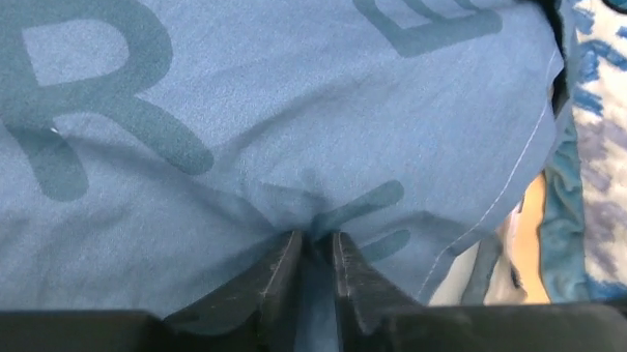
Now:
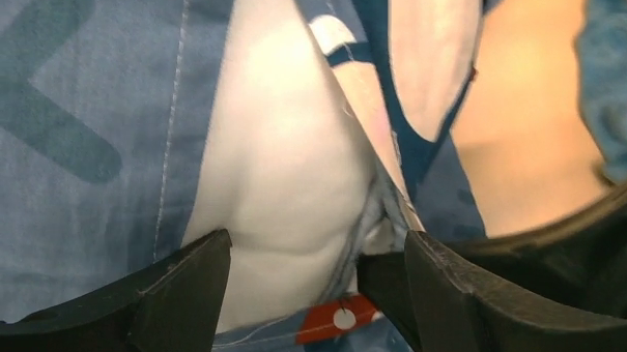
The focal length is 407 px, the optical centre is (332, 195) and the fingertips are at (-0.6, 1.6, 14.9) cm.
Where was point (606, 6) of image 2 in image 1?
[557, 212]
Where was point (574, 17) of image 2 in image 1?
[538, 214]
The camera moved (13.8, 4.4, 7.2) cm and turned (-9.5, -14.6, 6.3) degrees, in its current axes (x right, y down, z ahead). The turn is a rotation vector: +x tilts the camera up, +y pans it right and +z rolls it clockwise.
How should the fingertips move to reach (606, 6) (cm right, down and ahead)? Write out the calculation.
Match in image 1: (557, 212)
Lens distortion: small
With the camera's turn undone = (557, 212) rotated by (9.5, 14.6, -6.3) degrees = (720, 103)
Parallax in x = 720 - 606 = 114 px
Pixels from centre = 720 - 332 = 388 px
Depth = (focal length · move right - pixels from centre · move ahead) / parallax = (407 · 13.8 - 388 · 7.2) / 114 = (5616.6 - 2793.6) / 114 = 2823 / 114 = 24.8 cm
Right of the camera ≈ 17.0 cm
Down from the camera ≈ -11.7 cm
Offset = (right, down, depth) - fingertips = (17.0, -11.7, 24.8) - (-0.6, 1.6, 14.9) = (17.6, -13.3, 9.9) cm
Between the fingers? no
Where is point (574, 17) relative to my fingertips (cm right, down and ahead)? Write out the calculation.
Match in image 1: (538, 214)
Lens distortion: small
With the camera's turn undone = (538, 214) rotated by (9.5, 14.6, -6.3) degrees = (692, 109)
Parallax in x = 692 - 574 = 118 px
Pixels from centre = 692 - 332 = 360 px
Depth = (focal length · move right - pixels from centre · move ahead) / parallax = (407 · 13.8 - 360 · 7.2) / 118 = (5616.6 - 2592) / 118 = 3024.6 / 118 = 25.6 cm
Right of the camera ≈ 15.4 cm
Down from the camera ≈ -11.4 cm
Offset = (right, down, depth) - fingertips = (15.4, -11.4, 25.6) - (-0.6, 1.6, 14.9) = (16.0, -13.0, 10.7) cm
Between the fingers? no
